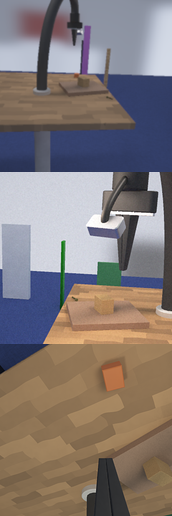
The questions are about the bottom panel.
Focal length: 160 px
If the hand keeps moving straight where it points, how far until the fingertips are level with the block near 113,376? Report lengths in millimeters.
199 mm
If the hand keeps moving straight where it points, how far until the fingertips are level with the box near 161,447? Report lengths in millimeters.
206 mm
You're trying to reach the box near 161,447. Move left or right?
Right
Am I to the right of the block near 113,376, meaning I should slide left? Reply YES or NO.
NO
